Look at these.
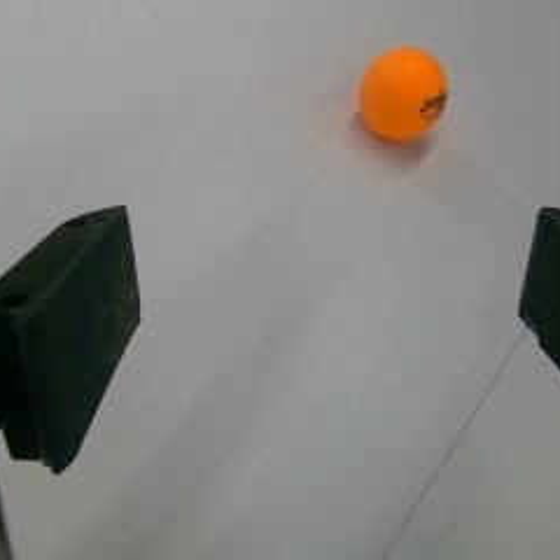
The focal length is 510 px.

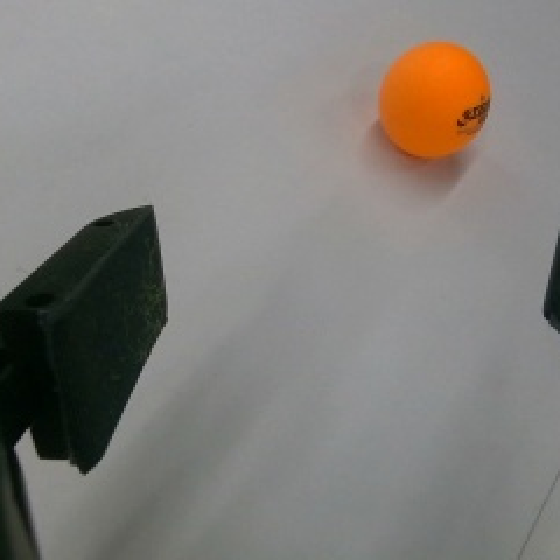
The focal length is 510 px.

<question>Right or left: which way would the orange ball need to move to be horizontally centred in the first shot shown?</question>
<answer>left</answer>
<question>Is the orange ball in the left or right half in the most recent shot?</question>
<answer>right</answer>
